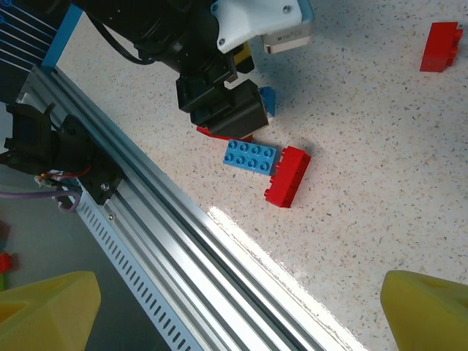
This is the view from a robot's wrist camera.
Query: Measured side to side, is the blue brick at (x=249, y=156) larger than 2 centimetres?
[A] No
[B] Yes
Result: [B] Yes
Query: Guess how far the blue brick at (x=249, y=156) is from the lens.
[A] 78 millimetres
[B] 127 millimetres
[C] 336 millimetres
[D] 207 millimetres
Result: [C] 336 millimetres
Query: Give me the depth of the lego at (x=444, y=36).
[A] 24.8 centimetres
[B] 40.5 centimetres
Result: [A] 24.8 centimetres
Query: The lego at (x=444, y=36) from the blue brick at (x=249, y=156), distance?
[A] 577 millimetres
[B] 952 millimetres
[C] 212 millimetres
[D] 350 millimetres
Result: [C] 212 millimetres
